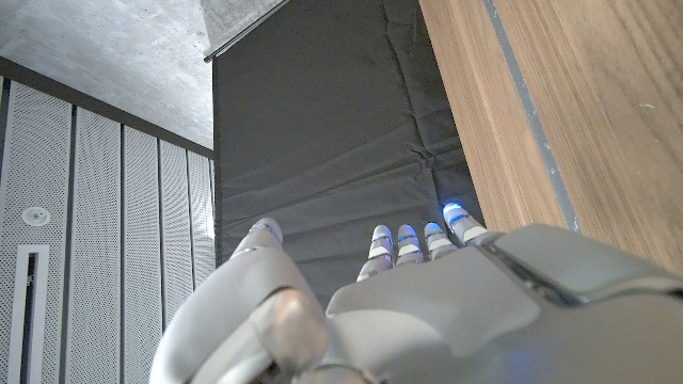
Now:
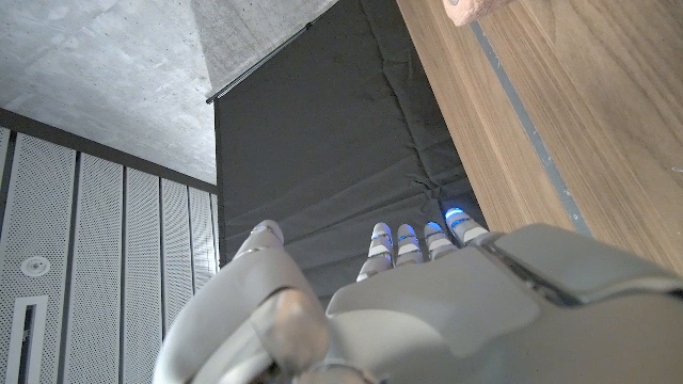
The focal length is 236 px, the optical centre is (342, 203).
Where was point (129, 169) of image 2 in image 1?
[127, 127]
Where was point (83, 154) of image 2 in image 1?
[79, 108]
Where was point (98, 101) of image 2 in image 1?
[92, 52]
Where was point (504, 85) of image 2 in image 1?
[498, 37]
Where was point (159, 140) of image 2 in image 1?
[157, 99]
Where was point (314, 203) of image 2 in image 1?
[309, 168]
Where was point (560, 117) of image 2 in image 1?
[547, 64]
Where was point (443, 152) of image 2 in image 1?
[440, 120]
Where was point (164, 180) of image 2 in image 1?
[163, 142]
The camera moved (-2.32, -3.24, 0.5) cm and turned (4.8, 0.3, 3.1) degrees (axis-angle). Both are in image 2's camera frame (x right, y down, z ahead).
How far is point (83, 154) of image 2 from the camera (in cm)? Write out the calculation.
Match in image 1: (79, 108)
Lens distortion: small, but non-square pixels can throw off triangulation
Estimated depth ≈ 117.6 cm
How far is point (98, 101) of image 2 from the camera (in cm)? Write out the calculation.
Match in image 1: (92, 52)
Lens distortion: small, but non-square pixels can throw off triangulation
Estimated depth ≈ 103.7 cm
